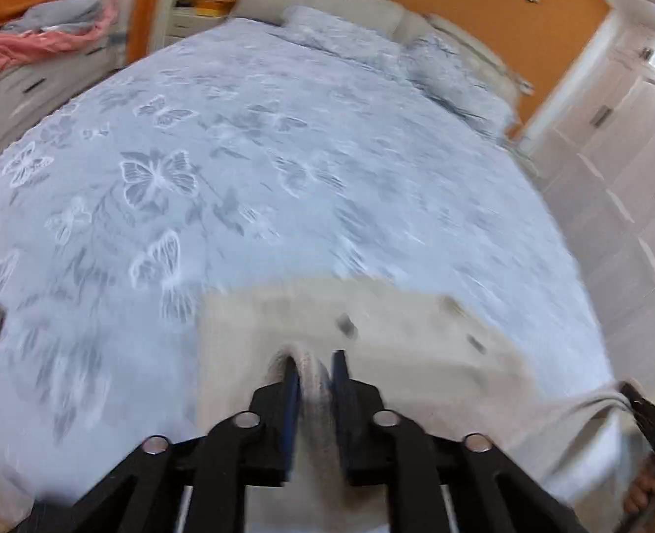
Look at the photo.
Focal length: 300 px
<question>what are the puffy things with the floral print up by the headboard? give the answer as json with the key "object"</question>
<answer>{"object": "pillows"}</answer>
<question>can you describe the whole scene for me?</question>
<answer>a black two-jaw gripper is holding a beige piece of fabric at the near end of a bed. the bed has a pale blue-grey cover with white butterflies and leafy patterns, with matching pillows at the far end. there's an orange wall behind it and a pale panelled door or cupboard on the right.</answer>
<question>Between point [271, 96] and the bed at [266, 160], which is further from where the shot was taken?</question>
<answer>Point [271, 96].</answer>
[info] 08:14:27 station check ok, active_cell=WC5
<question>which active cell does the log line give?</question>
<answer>the active cell is WC5.</answer>
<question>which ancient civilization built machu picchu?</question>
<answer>machu picchu was built by the inca.</answer>
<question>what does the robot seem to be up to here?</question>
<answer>handling or folding a piece of fabric</answer>
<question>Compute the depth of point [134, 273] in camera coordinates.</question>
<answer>30.5cm.</answer>
